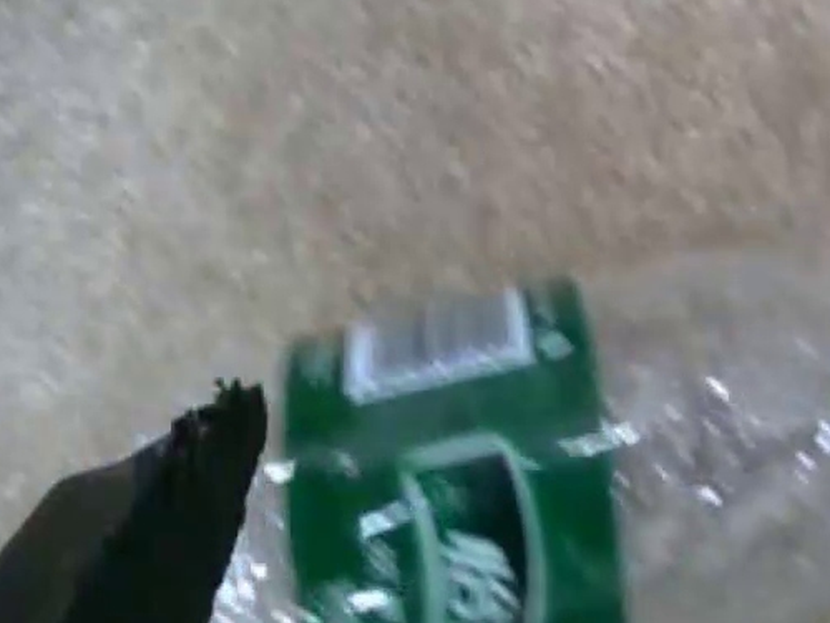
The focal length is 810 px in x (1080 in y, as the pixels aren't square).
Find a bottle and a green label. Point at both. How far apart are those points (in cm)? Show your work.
Bottle: pixel (543, 485), depth ≈ 12.9 cm
Green label: pixel (449, 494), depth ≈ 12.8 cm
Difference across the image ≈ 1.5 cm
Depth difference = 12.9 − 12.8 = 0.1 cm
Total distance = √(difference across the image² + depth difference²) = √(1.5² + 0.1²) = 1.5 cm
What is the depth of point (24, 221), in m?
0.195
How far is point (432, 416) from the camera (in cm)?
13.1
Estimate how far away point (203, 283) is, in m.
0.192
